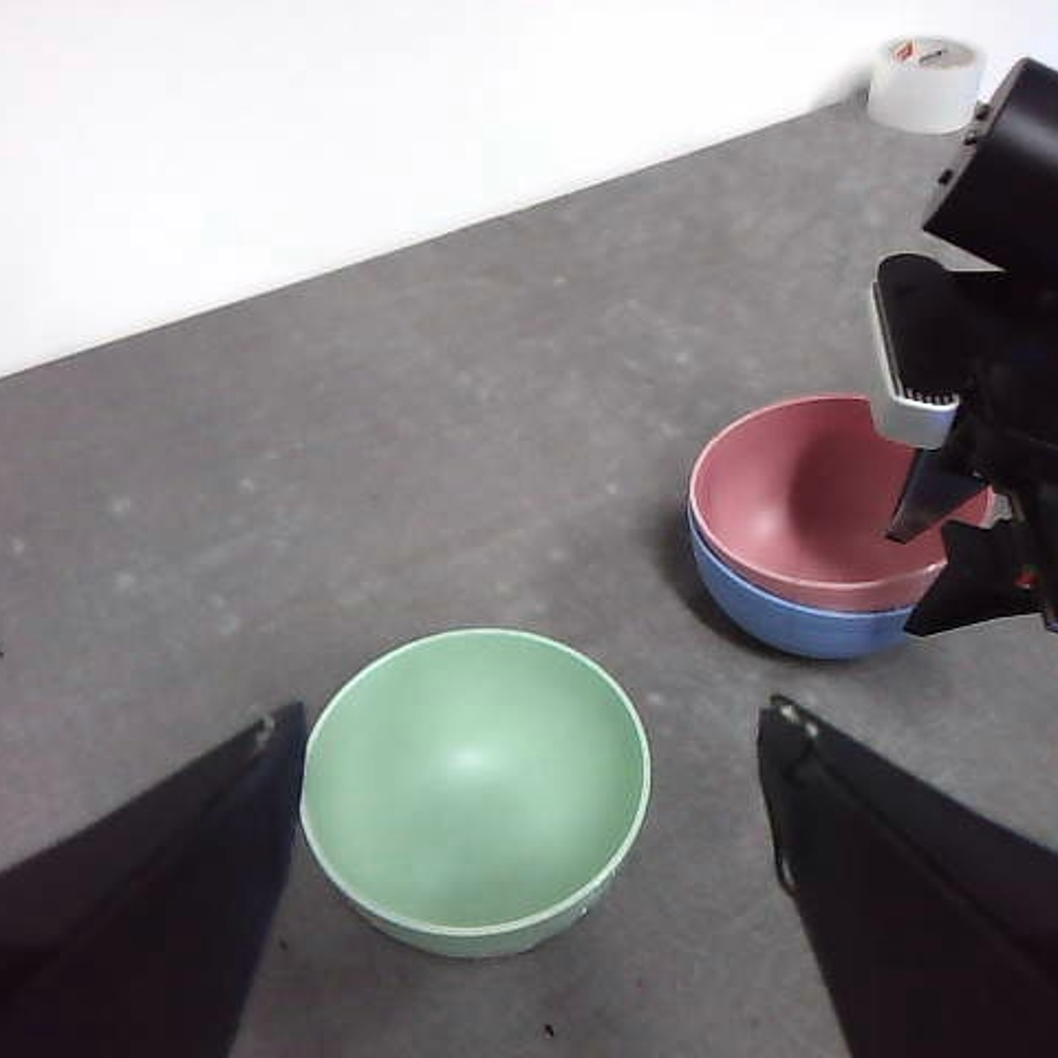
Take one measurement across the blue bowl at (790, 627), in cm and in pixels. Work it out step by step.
Actual size ≈ 10.7 cm
Edges: (696, 567), (890, 646)
Size in pixels = sqrt((890 - 696)^2 + (646 - 567)^2) = 209 px
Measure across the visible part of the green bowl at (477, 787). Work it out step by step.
Actual size ≈ 14.7 cm
Edges: (379, 927), (565, 649)
Size in pixels = sqrt((565 - 379)^2 + (927 - 649)^2) = 334 px
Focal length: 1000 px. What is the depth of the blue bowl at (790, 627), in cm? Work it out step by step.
Depth = focal length * actual size / size in pixels = 1000 * 10.7 / 209 = 51.2 cm
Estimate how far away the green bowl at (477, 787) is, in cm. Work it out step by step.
Depth = focal length * actual size / size in pixels = 1000 * 14.7 / 334 = 44.0 cm
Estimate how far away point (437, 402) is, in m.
0.727
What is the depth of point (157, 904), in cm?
8.8
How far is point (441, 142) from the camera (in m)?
0.852
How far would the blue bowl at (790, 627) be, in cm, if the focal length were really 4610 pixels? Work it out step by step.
Depth = focal length * actual size / size in pixels = 4610 * 10.7 / 209 = 236.0 cm
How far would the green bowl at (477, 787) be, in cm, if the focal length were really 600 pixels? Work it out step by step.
Depth = focal length * actual size / size in pixels = 600 * 14.7 / 334 = 26.4 cm
